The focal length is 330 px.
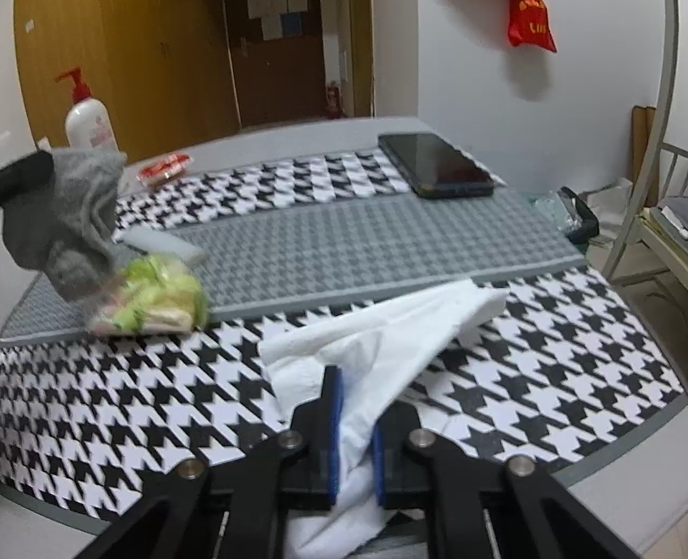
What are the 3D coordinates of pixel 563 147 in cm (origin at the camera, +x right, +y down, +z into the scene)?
(108.9, -67.9, 126.8)

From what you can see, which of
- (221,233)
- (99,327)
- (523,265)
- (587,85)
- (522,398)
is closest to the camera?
(522,398)

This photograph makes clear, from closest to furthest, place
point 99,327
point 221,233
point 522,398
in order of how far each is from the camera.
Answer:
point 522,398 < point 99,327 < point 221,233

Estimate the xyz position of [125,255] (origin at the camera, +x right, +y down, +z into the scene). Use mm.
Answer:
(-192, -23, 240)

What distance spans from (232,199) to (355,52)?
2581 mm

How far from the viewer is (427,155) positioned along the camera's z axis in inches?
12.48

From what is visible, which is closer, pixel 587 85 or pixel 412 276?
pixel 412 276

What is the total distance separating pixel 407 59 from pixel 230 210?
1267mm

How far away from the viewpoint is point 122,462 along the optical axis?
10.9cm

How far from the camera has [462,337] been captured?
0.156 m

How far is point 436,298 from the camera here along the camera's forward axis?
125mm

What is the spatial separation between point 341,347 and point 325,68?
3.851 meters

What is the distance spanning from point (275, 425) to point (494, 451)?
0.093 metres

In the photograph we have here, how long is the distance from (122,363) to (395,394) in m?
0.159

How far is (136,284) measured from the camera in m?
0.163

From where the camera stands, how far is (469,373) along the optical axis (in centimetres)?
13.9

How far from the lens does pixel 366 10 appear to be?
74.42 inches

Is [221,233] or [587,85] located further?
[587,85]

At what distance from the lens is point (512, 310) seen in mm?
166

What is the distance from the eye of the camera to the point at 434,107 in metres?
1.146

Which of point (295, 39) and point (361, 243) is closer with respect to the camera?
point (361, 243)

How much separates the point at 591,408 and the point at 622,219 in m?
1.898

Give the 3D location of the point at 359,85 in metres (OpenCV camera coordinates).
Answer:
(0.118, -1.607, 2.357)
